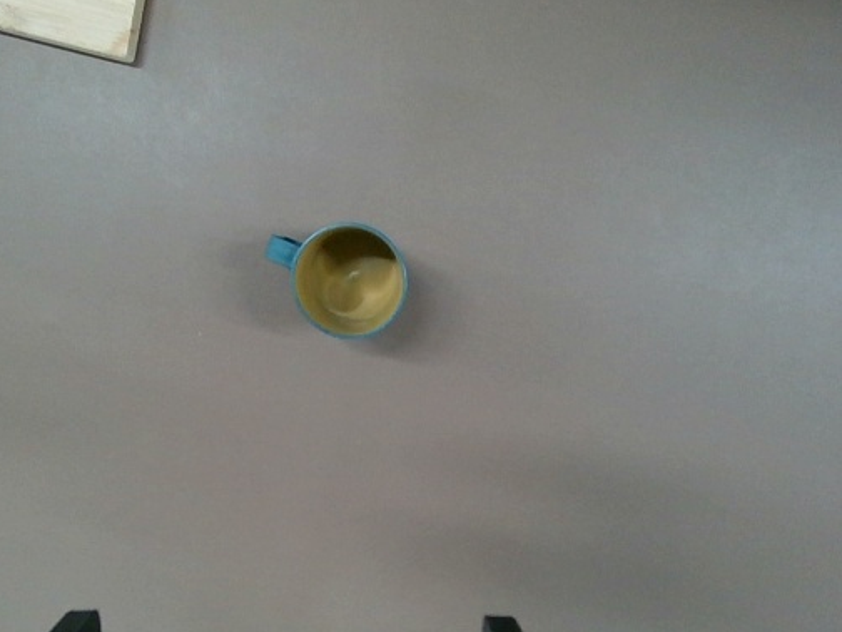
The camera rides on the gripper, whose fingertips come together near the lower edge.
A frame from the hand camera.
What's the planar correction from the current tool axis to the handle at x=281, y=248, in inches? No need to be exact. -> 1 in to the left; 5 in up
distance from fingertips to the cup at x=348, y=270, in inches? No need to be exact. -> About 17 in
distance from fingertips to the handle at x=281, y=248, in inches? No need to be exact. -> About 14 in
